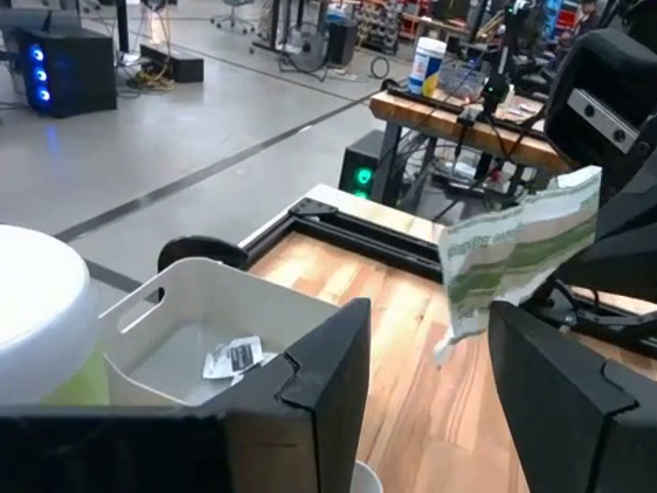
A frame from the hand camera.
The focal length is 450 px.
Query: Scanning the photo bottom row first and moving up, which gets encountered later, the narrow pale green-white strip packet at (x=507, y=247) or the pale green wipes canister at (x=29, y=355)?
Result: the narrow pale green-white strip packet
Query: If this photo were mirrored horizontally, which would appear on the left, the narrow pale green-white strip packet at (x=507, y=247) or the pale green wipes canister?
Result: the narrow pale green-white strip packet
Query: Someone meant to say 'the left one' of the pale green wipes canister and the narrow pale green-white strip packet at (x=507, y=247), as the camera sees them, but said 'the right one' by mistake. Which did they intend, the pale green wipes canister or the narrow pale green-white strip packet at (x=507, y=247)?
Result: the pale green wipes canister
